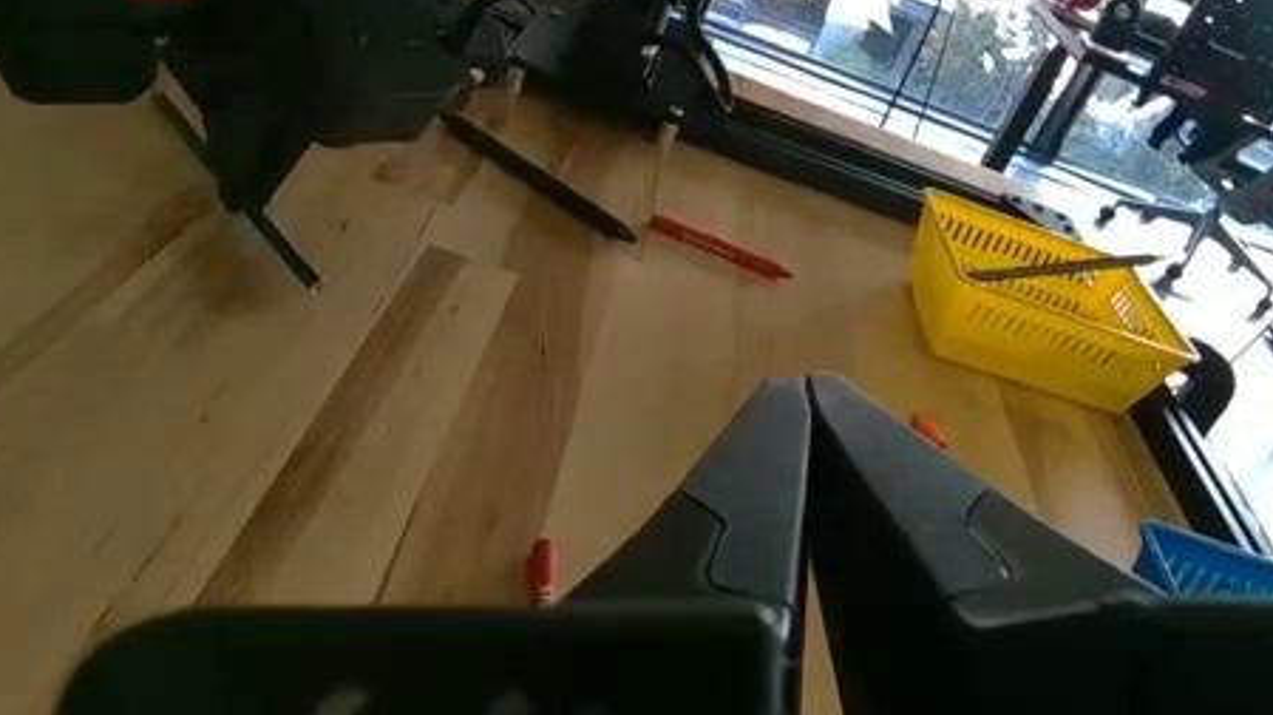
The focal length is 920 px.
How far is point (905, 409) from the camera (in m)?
0.458
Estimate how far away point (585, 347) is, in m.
0.407
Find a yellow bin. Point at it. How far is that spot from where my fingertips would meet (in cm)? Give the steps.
Where the fingertips would meet: at (815, 411), depth ≈ 10.9 cm
Yellow bin: at (1070, 333), depth ≈ 50.1 cm
Forward = object depth - fingertip depth = 50.1 - 10.9 = 39.2 cm
Right of the fingertips ≈ 17.7 cm
Down from the fingertips ≈ 2.5 cm
Total distance = sqrt(forward^2 + right^2 + down^2) = sqrt(39.2^2 + 17.7^2 + 2.5^2) = 43.1 cm
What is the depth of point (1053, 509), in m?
0.433
